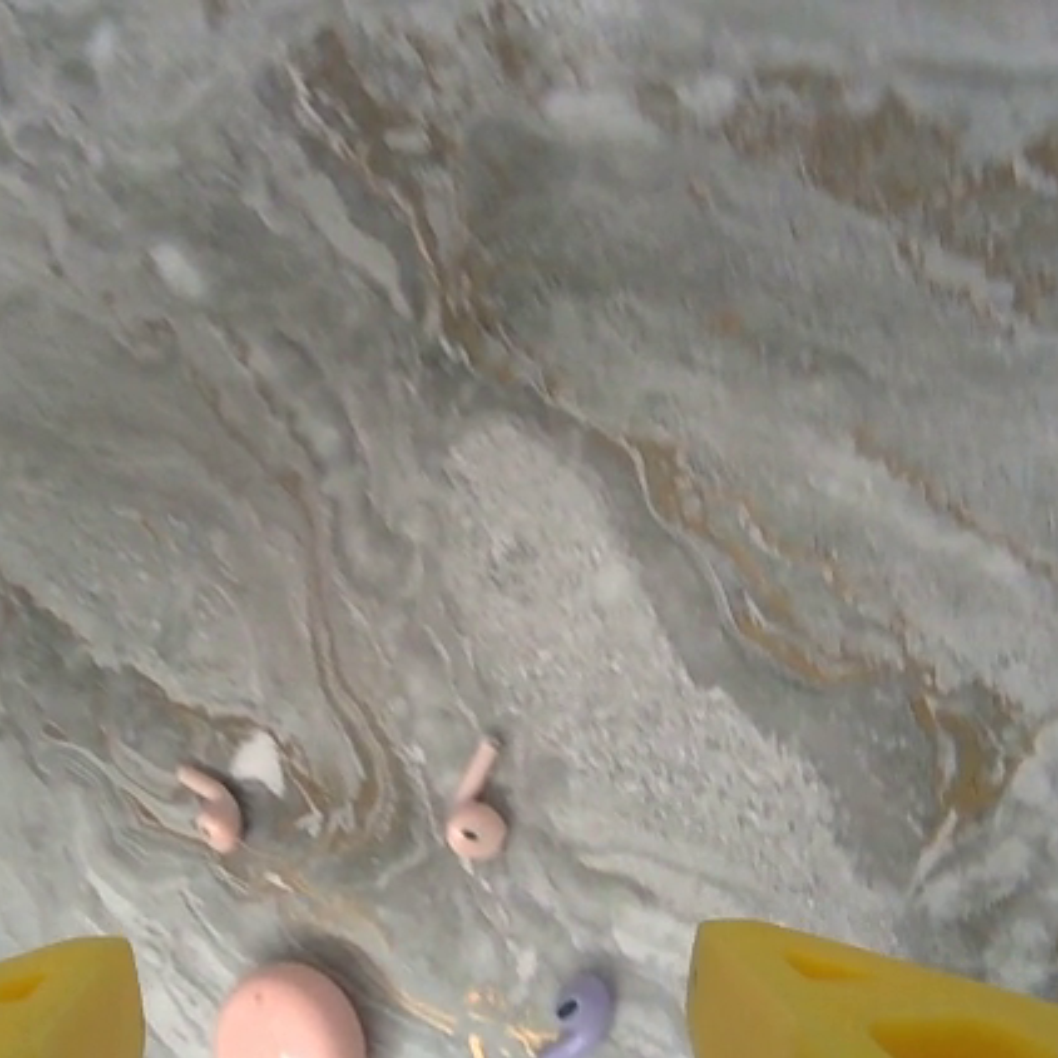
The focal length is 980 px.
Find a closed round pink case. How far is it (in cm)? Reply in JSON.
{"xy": [289, 1051], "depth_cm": 27.6}
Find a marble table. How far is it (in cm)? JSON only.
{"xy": [725, 377], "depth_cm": 25.6}
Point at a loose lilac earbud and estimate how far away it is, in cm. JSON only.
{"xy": [577, 1016], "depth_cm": 24.7}
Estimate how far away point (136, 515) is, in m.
0.35
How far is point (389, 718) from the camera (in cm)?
29.4
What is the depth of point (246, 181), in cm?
34.2
